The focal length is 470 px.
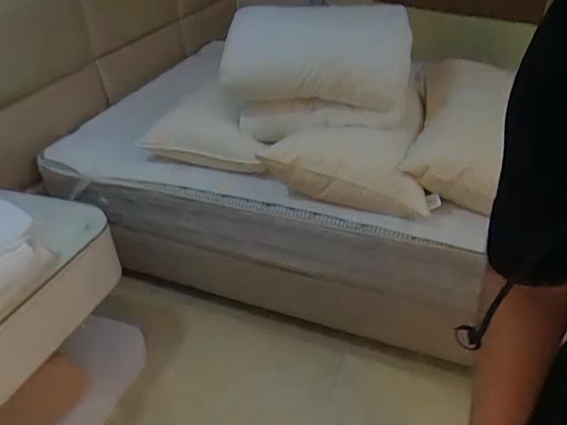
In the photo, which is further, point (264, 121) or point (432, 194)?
point (264, 121)

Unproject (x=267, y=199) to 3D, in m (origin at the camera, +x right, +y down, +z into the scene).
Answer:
(-0.047, -0.040, 1.396)

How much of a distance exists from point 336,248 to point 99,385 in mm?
882

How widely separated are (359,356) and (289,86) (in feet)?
2.901

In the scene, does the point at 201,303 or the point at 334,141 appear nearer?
the point at 334,141

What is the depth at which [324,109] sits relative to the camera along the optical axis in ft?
4.473

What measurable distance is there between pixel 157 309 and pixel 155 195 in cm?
50.1

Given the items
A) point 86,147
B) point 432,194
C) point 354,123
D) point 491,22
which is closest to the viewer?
point 432,194

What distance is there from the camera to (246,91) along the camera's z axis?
4.457 feet

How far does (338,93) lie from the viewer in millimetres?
1344

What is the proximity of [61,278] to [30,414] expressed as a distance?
0.551 meters

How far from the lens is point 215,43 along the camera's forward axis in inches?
97.82

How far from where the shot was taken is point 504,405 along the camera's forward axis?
1.648 ft

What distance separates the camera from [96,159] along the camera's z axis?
1.568 m

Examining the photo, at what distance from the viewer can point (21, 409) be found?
4.326 ft

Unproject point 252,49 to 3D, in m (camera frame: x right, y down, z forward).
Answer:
(-0.090, -0.481, 1.386)

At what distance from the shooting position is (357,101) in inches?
54.07

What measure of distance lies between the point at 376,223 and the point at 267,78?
49.6 centimetres

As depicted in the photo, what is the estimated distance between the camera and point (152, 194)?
1518mm

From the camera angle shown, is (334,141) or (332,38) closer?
(332,38)

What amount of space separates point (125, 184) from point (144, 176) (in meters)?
0.074

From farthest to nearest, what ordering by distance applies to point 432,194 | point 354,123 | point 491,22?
1. point 491,22
2. point 354,123
3. point 432,194

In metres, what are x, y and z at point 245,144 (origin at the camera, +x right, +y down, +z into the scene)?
(-0.123, -0.219, 1.515)
